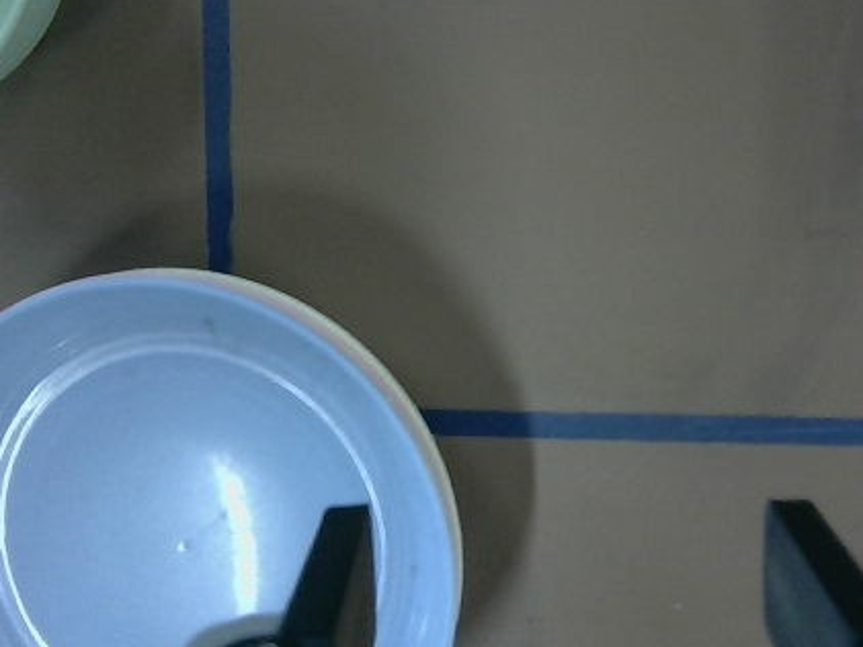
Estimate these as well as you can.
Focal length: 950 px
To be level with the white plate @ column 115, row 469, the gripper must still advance 0.188 meters.
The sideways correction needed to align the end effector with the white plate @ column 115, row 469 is 0.154 meters left.
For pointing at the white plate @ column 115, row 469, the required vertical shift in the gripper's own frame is down.
